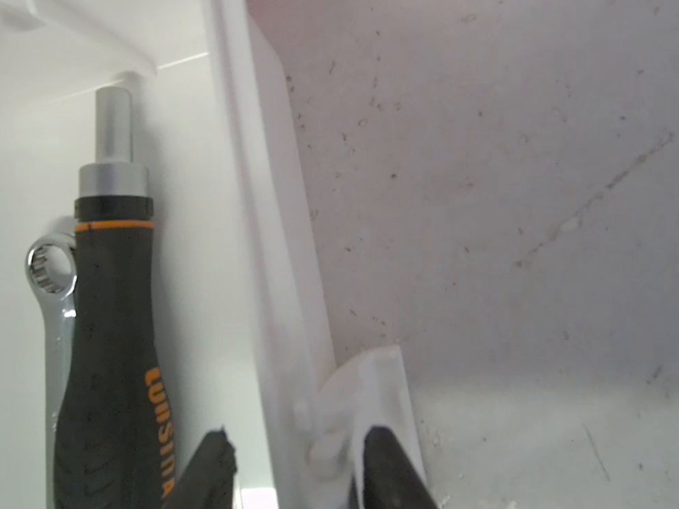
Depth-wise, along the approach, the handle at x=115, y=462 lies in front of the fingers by 2.6 cm.
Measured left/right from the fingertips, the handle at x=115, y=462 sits 5.3 cm to the left.
